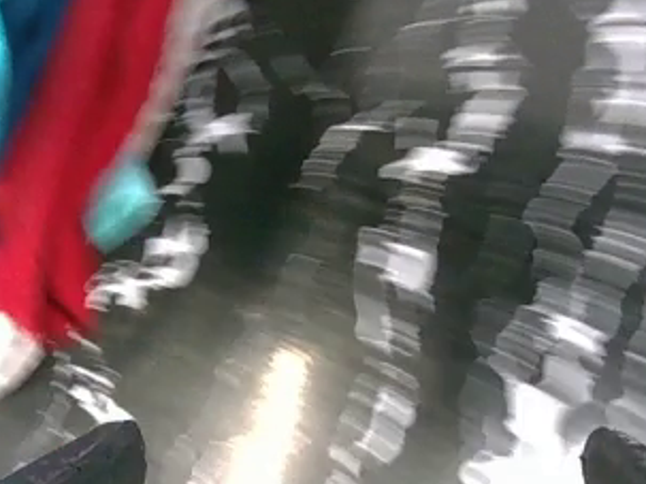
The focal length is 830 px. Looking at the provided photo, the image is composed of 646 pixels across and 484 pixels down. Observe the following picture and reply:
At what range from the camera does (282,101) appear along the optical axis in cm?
31.5

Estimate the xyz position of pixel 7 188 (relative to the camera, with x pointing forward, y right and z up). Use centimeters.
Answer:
(21.1, -7.7, 1.2)

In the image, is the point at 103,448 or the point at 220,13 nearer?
the point at 103,448

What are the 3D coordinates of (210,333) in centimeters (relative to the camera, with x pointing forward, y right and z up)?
(31.7, -4.2, -3.5)

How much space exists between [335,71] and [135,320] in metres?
0.12

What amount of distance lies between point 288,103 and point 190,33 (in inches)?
1.80

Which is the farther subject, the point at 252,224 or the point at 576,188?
the point at 252,224

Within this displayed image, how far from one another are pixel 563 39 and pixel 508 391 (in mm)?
125

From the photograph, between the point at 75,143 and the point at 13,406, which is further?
the point at 13,406

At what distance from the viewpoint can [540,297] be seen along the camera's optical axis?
0.958 feet

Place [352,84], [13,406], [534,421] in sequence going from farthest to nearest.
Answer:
[13,406]
[352,84]
[534,421]

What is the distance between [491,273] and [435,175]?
0.133 ft

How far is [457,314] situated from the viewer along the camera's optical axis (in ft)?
0.98

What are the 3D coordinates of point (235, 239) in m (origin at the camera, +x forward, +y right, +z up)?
(0.316, -0.032, 0.000)

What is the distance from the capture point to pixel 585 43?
294mm

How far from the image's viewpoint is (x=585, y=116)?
293 mm

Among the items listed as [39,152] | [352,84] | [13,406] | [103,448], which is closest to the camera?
[103,448]

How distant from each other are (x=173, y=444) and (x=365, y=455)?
75 millimetres

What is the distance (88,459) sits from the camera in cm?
12.4

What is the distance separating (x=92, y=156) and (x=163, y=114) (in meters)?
0.11

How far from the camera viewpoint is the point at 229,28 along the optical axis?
32.1 centimetres

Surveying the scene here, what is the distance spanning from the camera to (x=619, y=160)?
0.29 metres

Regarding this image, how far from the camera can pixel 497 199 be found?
0.975 feet
